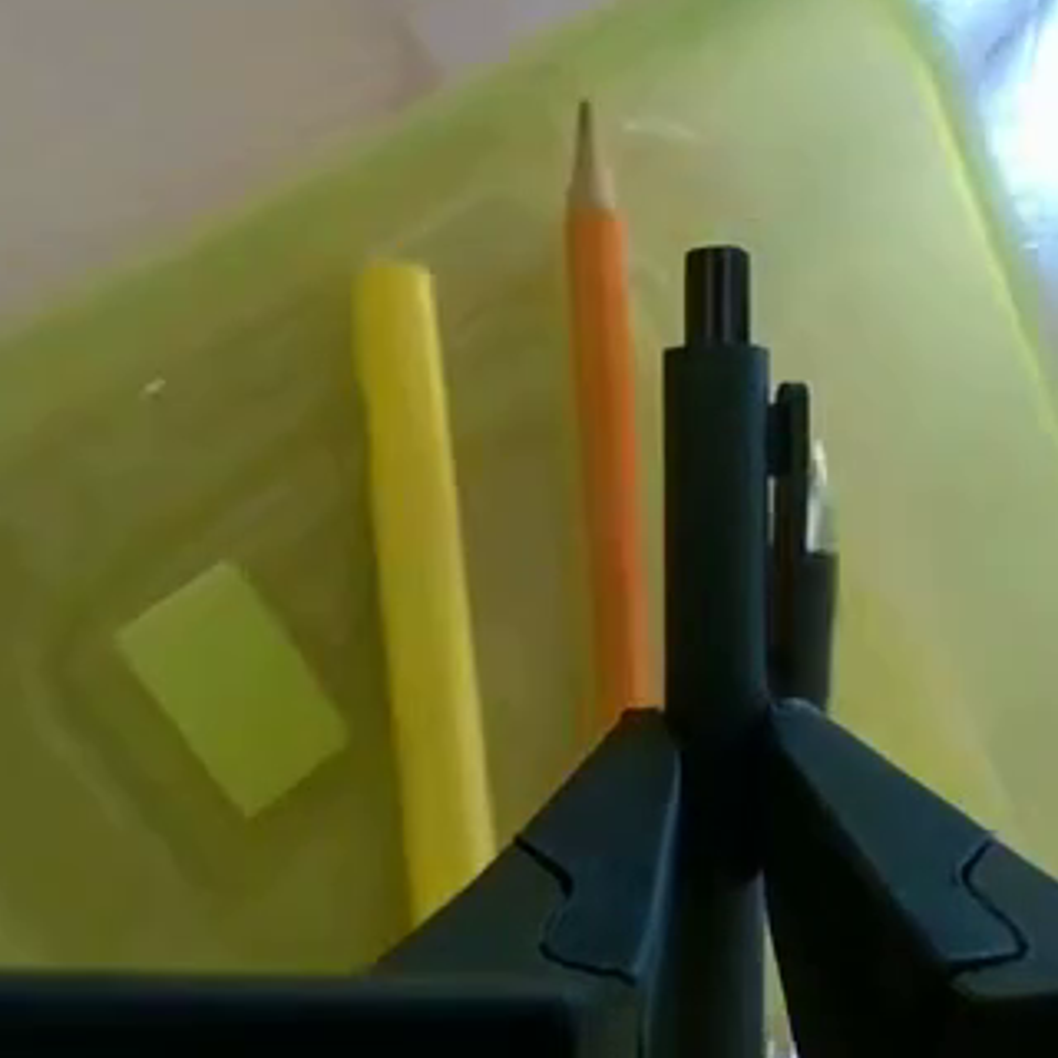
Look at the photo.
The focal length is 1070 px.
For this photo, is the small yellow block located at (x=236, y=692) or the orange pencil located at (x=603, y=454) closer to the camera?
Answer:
small yellow block
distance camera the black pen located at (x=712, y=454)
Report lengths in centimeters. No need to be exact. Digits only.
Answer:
10
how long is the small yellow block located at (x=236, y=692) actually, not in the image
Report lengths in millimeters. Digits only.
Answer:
26
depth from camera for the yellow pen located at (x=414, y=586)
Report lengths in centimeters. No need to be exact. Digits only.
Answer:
12
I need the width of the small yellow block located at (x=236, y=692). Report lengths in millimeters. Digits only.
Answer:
15
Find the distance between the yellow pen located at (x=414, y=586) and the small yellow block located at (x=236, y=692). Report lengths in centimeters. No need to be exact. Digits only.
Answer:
2
